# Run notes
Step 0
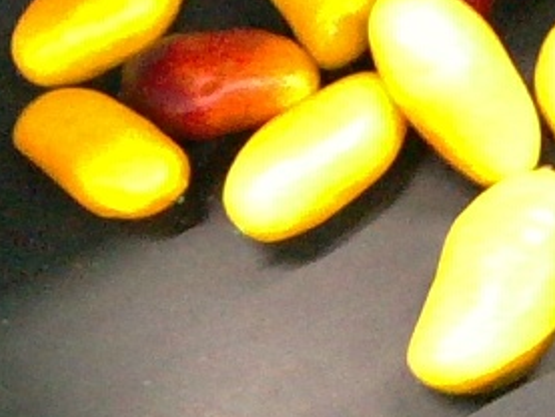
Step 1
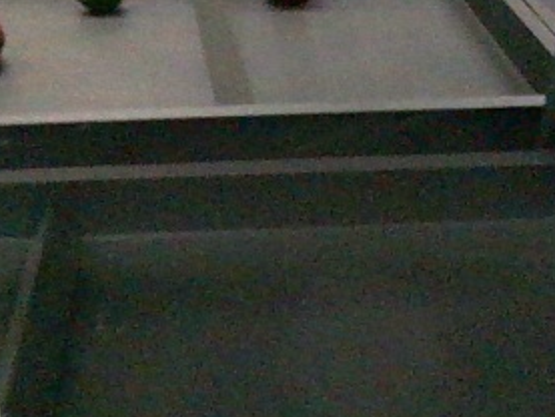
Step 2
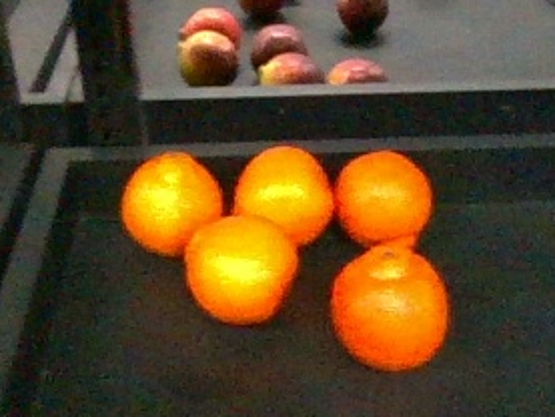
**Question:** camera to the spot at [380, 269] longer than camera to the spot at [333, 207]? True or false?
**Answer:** False

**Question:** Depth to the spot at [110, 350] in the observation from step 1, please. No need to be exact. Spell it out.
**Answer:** Sixty-nine centimetres

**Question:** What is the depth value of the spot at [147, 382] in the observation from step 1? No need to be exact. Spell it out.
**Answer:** Sixty-six centimetres

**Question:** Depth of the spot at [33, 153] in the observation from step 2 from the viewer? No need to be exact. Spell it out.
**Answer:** Seventy-nine centimetres

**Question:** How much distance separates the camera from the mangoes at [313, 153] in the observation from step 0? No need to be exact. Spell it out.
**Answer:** Forty centimetres

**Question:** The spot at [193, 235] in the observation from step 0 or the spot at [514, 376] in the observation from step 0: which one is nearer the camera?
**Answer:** The spot at [514, 376] in the observation from step 0

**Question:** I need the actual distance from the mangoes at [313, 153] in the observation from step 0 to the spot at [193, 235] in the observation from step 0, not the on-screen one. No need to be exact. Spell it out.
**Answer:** Nine centimetres

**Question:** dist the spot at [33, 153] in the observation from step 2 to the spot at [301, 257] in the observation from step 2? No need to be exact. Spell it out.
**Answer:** Twenty-nine centimetres

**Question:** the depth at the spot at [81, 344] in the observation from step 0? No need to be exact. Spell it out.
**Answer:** Forty-three centimetres

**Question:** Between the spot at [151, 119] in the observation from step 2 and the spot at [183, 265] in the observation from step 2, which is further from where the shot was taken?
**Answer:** The spot at [151, 119] in the observation from step 2

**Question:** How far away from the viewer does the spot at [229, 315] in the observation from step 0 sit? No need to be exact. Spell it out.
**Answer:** Forty-two centimetres

